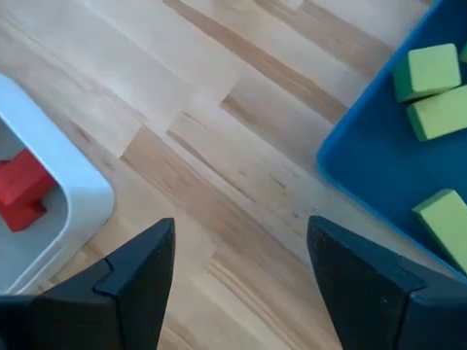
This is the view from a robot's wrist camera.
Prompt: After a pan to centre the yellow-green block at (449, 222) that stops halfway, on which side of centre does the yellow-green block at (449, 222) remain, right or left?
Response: right

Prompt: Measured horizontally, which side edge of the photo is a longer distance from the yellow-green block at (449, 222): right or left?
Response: left

